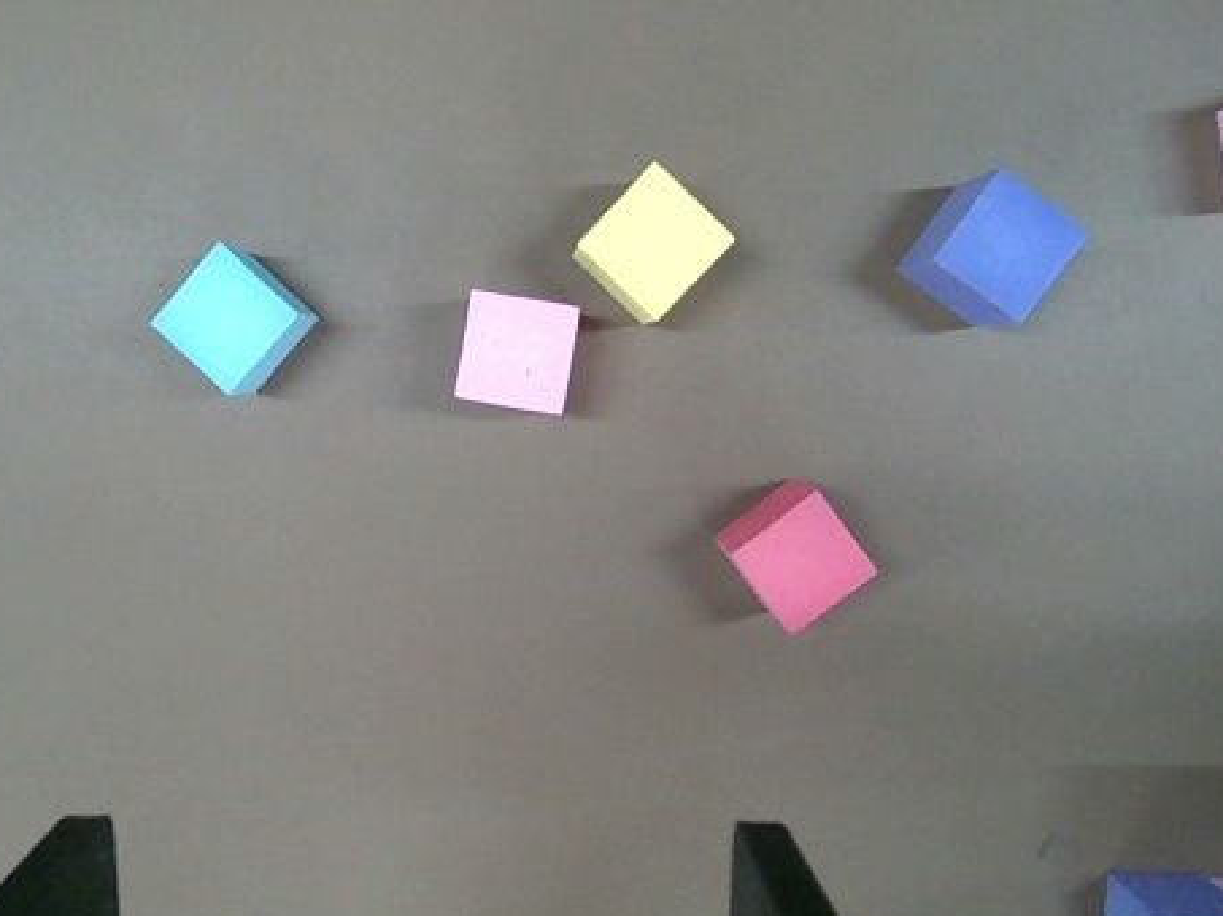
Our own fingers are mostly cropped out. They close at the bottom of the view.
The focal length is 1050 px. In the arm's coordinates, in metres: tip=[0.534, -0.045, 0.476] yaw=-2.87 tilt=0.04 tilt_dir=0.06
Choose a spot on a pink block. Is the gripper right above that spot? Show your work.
Pink block: pixel (519, 341)
Where the gripper would land: (503, 524)
Gap right in the image ≈ 0.014 m
Gap up in the image ≈ 0.108 m
Image right, in the arm's axes = (cos(yaw), sin(yaw)) = (cos(-2.87), sin(-2.87)) = (-0.963, -0.268)
Image up, in the arm's axes = (-sin(yaw), cos(yaw)) = (0.268, -0.963)
Move = gap right × image right + gap up × image up = 0.014 × (-0.963, -0.268) + 0.108 × (0.268, -0.963) = (0.015, -0.108) m
New position = tip + move = (0.534, -0.045) + (0.015, -0.108) = (0.549, -0.153) m
Length of the move = √(0.015² + (-0.108)²) = 0.109 m
Lined up (within 0.02 m)? 0.109 ≥ 0.02, so no
